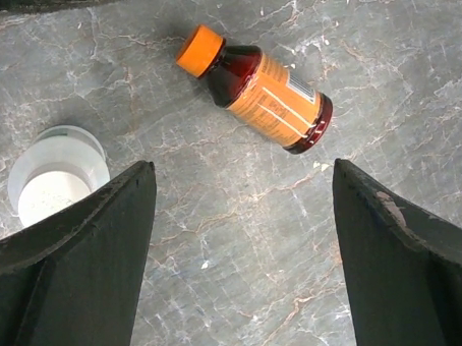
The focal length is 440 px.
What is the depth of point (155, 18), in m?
0.279
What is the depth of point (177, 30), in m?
0.284
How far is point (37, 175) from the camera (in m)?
0.176
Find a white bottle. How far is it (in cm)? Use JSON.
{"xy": [59, 172], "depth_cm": 17.7}
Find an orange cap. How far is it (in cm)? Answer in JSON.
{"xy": [204, 45], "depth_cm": 25.4}
